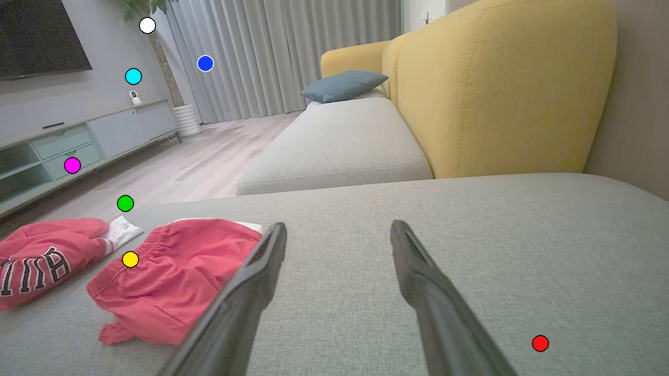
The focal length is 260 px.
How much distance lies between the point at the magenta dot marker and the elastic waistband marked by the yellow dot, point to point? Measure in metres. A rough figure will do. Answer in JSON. {"answer_m": 2.4}
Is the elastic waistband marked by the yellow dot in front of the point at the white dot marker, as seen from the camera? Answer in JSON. {"answer": true}
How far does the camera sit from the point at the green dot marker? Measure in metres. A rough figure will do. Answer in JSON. {"answer_m": 1.6}
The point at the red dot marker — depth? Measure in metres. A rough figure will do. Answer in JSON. {"answer_m": 0.2}
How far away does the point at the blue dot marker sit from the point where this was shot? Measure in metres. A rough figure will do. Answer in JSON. {"answer_m": 3.7}
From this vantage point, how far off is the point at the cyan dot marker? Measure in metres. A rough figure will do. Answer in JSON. {"answer_m": 2.8}
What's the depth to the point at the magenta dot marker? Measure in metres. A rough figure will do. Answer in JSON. {"answer_m": 1.9}
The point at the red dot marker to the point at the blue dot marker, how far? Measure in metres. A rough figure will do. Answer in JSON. {"answer_m": 4.4}
